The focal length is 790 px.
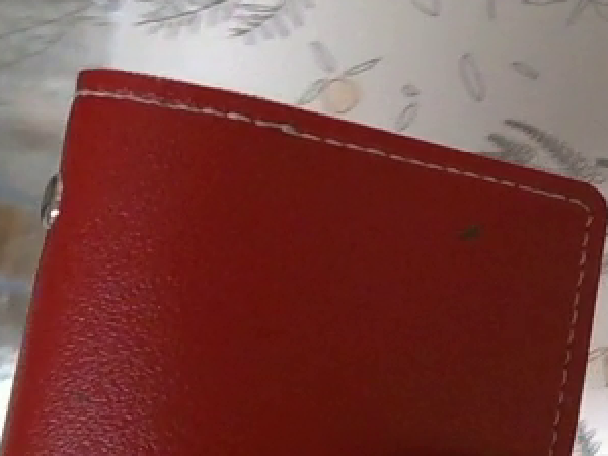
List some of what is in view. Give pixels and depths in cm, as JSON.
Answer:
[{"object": "card holder", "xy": [274, 339], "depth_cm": 9.7}]

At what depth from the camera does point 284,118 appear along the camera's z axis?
97 millimetres

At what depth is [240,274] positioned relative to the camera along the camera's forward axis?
0.096 metres

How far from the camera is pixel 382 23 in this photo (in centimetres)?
20.7

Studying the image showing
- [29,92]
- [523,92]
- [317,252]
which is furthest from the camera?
[29,92]

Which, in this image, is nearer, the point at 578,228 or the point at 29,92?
the point at 578,228

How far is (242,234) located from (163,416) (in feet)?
0.077

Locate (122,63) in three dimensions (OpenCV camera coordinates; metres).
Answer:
(-0.049, -0.045, 0.226)

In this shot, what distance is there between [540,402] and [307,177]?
0.134 feet

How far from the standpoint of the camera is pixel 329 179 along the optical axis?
9.7cm

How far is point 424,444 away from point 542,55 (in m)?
0.131

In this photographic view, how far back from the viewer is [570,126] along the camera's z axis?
7.64 inches

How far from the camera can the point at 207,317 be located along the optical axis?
0.097m

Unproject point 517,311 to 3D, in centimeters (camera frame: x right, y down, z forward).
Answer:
(2.7, 1.0, 9.7)

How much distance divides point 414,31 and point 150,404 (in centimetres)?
13.8

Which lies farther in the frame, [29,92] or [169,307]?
[29,92]

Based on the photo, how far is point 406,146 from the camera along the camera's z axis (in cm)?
9.8

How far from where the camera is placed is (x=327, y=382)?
97 mm
